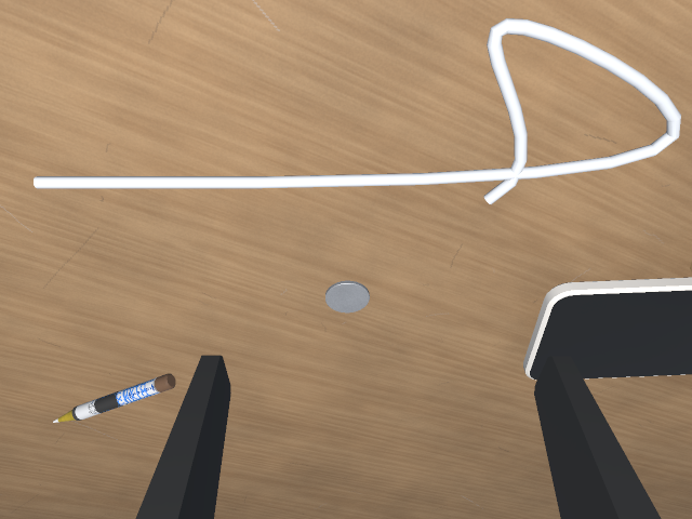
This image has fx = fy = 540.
Looking down the gripper's axis, how far ahead of the tips is the pen? -> 8.4 centimeters
To grab the phone, do I steer left or right? -> Right
Say whether the pen is left of the gripper. Return a boolean. -> True
